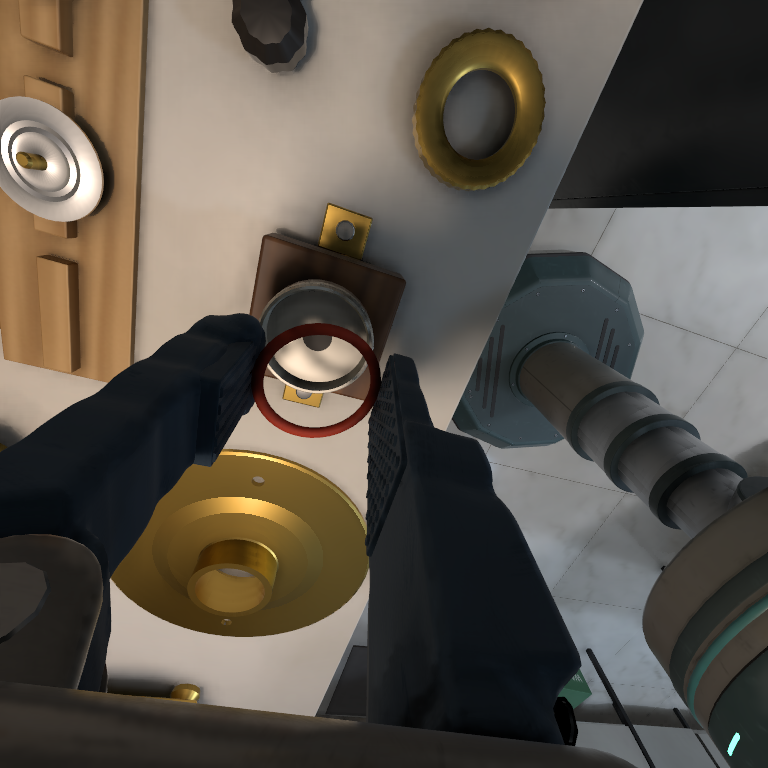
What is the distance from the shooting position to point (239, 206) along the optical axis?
180mm

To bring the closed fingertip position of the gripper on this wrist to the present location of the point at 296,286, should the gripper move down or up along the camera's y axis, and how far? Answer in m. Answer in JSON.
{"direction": "up", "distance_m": 0.043}

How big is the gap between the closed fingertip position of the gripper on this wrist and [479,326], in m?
0.101

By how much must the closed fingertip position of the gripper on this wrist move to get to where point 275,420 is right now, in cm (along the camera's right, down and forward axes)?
(-3.7, 1.2, -1.4)

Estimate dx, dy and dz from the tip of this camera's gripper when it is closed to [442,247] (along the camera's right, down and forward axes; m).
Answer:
(0.035, -0.076, 0.051)

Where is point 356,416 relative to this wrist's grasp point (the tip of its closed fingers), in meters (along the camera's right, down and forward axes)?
(-0.008, 0.011, -0.006)

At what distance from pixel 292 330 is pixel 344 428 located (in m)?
0.043

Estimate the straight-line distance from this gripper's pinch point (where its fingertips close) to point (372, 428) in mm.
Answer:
18

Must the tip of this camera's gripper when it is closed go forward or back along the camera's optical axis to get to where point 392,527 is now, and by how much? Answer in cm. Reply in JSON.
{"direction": "back", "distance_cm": 6.7}

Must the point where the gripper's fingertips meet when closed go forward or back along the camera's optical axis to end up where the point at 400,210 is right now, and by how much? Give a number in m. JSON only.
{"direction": "forward", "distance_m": 0.042}

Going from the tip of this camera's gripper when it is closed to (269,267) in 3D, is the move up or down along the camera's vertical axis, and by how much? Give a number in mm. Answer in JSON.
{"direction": "up", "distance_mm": 57}

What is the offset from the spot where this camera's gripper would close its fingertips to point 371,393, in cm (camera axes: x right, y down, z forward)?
(-0.2, 0.2, -1.0)

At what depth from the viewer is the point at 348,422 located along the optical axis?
5.46 inches

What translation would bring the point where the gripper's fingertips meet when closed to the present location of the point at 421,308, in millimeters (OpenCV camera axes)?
(25, -45, 65)

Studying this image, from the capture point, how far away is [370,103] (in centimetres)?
16.6

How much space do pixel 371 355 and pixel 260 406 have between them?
0.043 meters

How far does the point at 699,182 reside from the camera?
0.431 metres

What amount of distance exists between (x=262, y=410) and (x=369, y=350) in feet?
0.142

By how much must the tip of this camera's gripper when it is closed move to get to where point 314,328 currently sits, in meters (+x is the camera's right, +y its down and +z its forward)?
(-0.020, -0.020, -0.027)

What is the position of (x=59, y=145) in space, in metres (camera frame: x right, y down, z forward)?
(-0.137, -0.101, 0.152)
